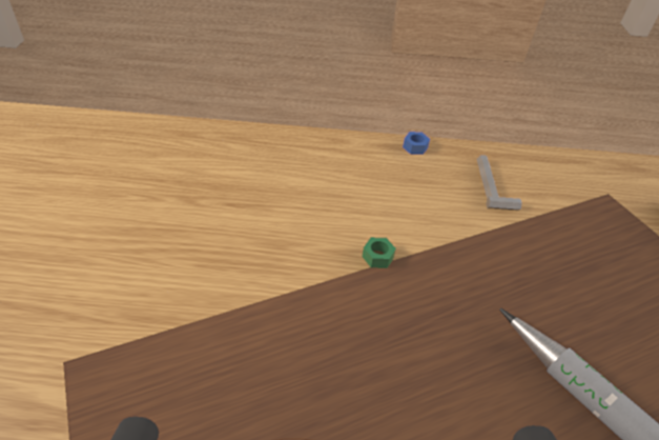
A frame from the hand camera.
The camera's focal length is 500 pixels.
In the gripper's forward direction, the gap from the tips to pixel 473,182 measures two hundred eighty-one millimetres.
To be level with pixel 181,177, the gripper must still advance two hundred seventy-one millimetres.
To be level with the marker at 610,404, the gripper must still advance one hundred three millimetres.
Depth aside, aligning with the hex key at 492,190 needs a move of one hundred thirty millimetres right and six millimetres up.
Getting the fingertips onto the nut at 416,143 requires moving seventy-nine millimetres right, thirty-five millimetres up and three hundred eight millimetres forward.
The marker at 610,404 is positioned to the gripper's right.
